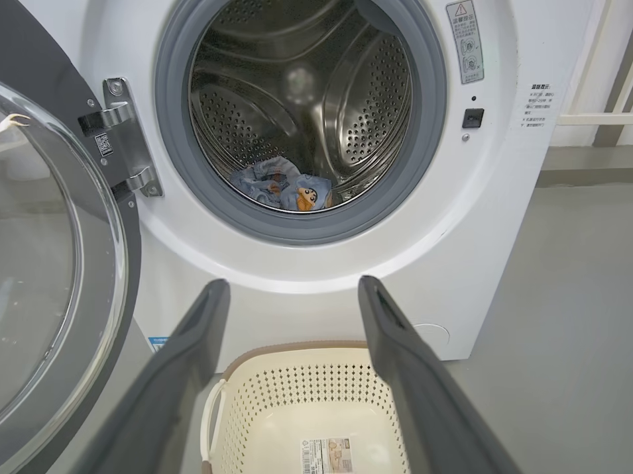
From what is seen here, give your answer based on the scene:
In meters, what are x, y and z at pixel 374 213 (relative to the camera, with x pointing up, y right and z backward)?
(0.031, 0.074, -0.425)

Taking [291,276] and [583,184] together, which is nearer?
[291,276]

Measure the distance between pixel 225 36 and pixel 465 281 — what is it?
21.95 inches

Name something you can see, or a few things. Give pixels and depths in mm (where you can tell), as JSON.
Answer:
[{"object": "basket", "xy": [311, 410], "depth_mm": 547}, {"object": "clothes", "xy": [284, 187], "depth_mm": 590}, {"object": "open door", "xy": [0, 250]}]

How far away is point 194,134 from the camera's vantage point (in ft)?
1.209

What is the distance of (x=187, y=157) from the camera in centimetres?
35.9

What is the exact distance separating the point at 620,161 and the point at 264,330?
1431 millimetres

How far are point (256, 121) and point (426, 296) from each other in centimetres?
45.7

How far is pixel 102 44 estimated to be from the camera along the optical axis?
0.281 meters

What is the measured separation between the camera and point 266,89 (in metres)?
0.613

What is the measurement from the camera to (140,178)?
34.8 centimetres

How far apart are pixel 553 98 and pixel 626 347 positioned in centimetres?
56.3

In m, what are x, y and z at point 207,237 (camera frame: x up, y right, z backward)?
(-0.001, -0.147, -0.426)

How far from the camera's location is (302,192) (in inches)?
21.90

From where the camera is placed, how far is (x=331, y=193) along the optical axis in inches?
21.70

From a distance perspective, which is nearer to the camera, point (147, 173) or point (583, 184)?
point (147, 173)

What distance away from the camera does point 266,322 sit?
51.2 centimetres

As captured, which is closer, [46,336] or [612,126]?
[46,336]
